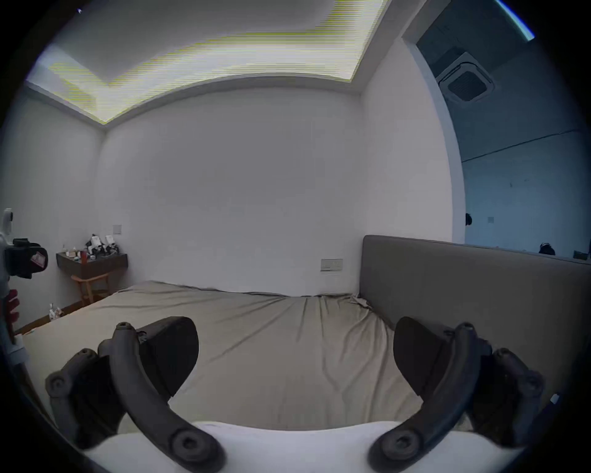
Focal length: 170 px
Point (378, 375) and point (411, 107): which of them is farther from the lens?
Given point (378, 375) and point (411, 107), the farther one from the lens is point (411, 107).

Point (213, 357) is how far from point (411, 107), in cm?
The distance from point (411, 107) to point (213, 357) is 160.6 cm.

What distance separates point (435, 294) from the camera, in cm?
The range from the camera to point (435, 294) is 52.8 cm.

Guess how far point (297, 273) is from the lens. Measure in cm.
The distance from the camera to point (297, 273) comes out to 135.3 cm.

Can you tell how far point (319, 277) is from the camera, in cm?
The depth of point (319, 277) is 136.5 cm.

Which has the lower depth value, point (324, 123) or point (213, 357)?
Looking at point (324, 123) and point (213, 357), what sits nearer the lens is point (213, 357).

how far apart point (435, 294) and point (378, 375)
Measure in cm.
The distance separating point (435, 294) and point (378, 375) is roughly 38.4 cm.

